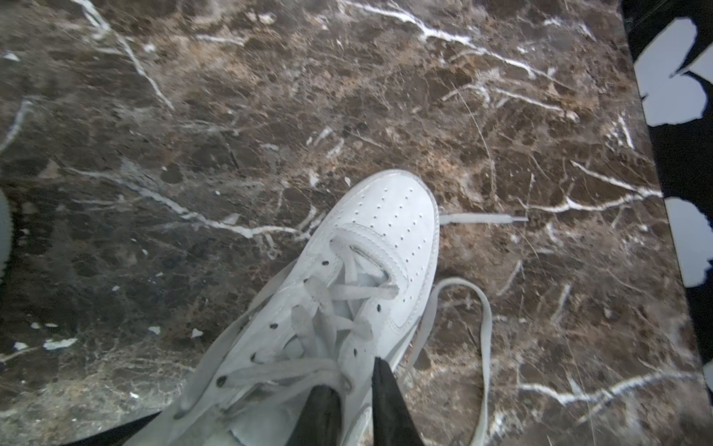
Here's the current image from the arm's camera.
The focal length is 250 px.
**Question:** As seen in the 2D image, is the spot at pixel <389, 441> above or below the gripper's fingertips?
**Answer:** Below.

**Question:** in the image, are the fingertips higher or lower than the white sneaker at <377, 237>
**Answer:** Lower.

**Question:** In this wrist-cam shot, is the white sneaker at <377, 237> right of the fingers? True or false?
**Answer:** True.

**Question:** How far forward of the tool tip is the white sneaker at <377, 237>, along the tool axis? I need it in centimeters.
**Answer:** 6.9 centimeters.

